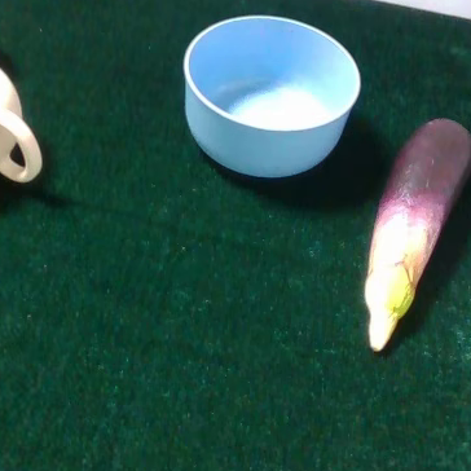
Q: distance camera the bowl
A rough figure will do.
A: 57 cm.
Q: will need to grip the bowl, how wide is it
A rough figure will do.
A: 11 cm.
